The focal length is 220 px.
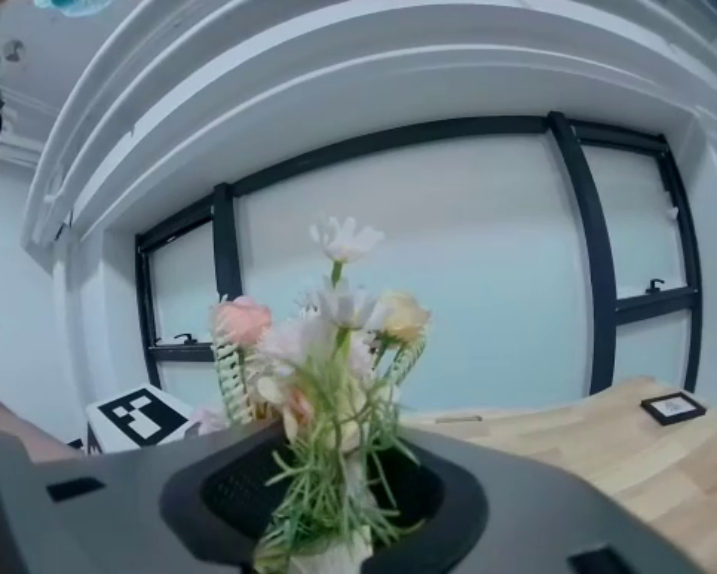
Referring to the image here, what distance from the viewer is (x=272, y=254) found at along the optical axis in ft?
3.432

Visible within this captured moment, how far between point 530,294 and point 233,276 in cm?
134.3

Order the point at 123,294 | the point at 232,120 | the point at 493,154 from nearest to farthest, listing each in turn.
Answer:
1. the point at 232,120
2. the point at 493,154
3. the point at 123,294

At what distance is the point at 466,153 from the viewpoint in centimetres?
89.0

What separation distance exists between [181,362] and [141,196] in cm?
104.4

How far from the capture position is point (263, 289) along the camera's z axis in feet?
3.445

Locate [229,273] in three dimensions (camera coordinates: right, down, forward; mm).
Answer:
(-632, -78, 992)

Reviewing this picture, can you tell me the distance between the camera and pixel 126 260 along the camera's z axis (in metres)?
1.103

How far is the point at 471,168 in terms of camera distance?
0.886 meters

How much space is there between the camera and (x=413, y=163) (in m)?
0.933

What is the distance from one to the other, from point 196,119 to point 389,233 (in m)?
1.039

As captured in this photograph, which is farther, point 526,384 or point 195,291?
point 195,291

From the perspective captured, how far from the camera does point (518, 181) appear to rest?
0.845 meters

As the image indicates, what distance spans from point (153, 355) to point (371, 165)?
1.840 m

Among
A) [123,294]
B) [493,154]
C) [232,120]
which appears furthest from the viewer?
[123,294]

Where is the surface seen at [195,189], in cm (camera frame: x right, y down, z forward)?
(-85.3, -55.6, 97.8)

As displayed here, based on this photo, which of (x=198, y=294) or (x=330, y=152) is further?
(x=198, y=294)

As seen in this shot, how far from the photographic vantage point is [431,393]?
88.1cm

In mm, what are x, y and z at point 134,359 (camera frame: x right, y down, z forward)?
(-1542, 472, 1039)

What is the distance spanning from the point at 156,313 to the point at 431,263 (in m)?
1.767

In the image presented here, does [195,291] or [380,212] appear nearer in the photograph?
[380,212]

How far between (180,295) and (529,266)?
1.854m

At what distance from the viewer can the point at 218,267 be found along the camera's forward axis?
3.297 ft
